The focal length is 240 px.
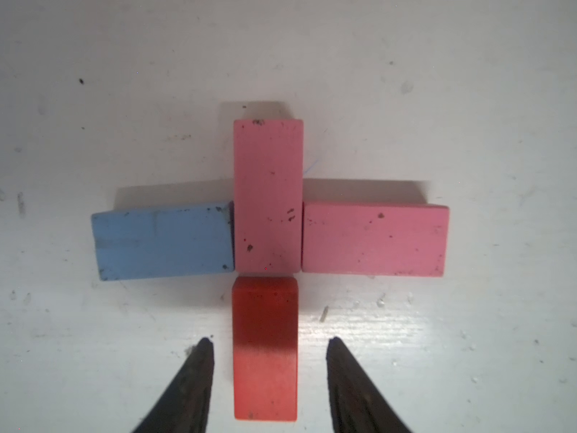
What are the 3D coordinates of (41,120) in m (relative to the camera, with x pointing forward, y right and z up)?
(0.102, -0.115, 0.042)

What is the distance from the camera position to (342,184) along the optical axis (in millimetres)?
116

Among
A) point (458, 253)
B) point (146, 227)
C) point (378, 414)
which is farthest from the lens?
point (458, 253)

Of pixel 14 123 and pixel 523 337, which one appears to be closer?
pixel 14 123

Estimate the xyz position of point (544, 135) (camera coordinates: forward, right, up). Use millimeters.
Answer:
(118, 113, 34)

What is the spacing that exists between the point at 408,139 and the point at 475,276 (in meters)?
0.07

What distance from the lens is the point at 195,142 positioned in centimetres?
10.8

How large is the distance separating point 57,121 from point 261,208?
0.10 metres

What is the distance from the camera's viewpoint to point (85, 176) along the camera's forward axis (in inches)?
4.22

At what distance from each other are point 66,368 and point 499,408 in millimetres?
225

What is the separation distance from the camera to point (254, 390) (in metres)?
0.11

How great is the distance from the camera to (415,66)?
11.0 centimetres

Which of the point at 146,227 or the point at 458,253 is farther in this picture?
the point at 458,253

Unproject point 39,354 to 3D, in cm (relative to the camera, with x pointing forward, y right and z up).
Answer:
(11.7, -13.0, -6.8)

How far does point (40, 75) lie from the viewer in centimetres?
10.0

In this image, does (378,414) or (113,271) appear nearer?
(378,414)

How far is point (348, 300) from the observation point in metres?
0.12

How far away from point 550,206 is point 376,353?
0.338 feet

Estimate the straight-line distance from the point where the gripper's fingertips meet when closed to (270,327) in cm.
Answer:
1.3

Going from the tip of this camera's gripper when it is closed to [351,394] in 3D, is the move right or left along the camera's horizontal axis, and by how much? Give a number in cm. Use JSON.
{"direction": "right", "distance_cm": 2.6}

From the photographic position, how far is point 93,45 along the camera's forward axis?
0.328 ft

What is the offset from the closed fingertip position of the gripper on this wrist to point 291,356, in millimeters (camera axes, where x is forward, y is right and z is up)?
(15, 9, -10)

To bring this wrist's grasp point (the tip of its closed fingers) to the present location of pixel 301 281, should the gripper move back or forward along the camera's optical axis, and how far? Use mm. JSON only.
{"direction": "forward", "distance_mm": 26}

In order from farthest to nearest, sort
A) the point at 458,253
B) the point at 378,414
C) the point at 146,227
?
1. the point at 458,253
2. the point at 146,227
3. the point at 378,414

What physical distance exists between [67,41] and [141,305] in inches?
4.70

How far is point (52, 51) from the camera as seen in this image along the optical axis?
0.10 meters

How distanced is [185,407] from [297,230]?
6.6 centimetres
